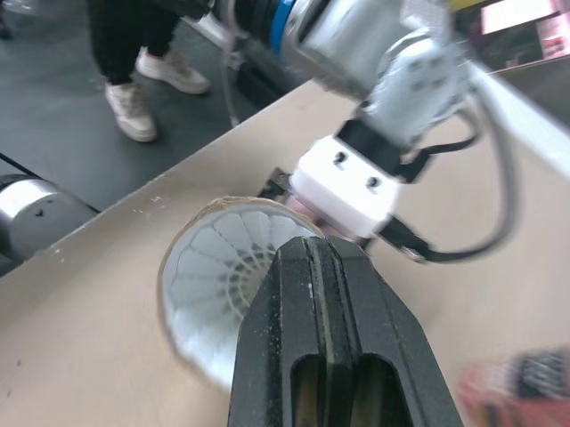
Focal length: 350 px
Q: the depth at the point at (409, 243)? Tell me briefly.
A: Looks like 177 mm.
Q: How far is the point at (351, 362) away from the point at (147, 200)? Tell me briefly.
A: Approximately 259 mm.
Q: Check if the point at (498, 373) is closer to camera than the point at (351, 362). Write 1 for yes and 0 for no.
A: 0
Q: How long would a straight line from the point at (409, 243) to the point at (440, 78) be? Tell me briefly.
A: Looks like 94 mm.
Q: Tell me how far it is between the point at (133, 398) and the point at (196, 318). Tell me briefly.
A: 132 mm
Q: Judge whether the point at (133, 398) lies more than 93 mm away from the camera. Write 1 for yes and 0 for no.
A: 1
